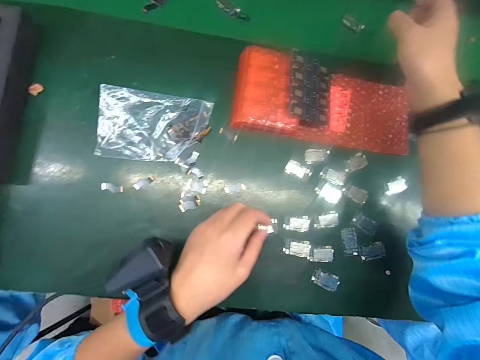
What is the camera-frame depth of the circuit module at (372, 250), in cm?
31.8
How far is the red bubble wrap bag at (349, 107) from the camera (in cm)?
32.1
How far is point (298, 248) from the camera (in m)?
0.305
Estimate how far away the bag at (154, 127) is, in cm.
30.2
